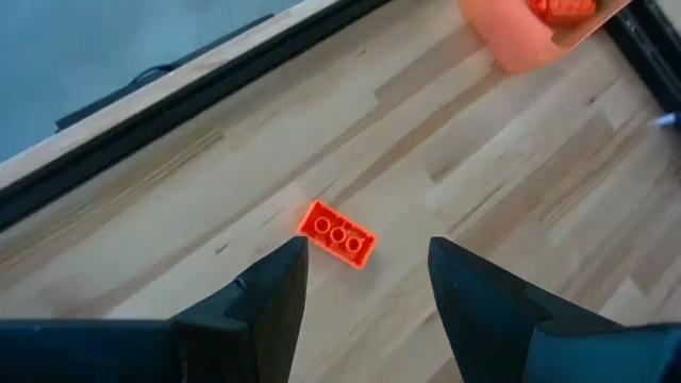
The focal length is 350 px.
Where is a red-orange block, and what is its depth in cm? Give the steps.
Position in the image: (342, 237)
Edge pixels: (305, 214), (370, 255)
Apparent size = sqrt((370 - 305)^2 + (255 - 214)^2) = 77 px
Actual size: about 6.7 cm
Distance = focal length * actual size / apparent size = 350 * 6.7 / 77 = 30.5 cm
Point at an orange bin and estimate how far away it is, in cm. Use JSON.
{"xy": [528, 44], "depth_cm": 35.7}
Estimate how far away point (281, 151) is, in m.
0.317
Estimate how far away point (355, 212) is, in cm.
32.6
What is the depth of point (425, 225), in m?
0.342
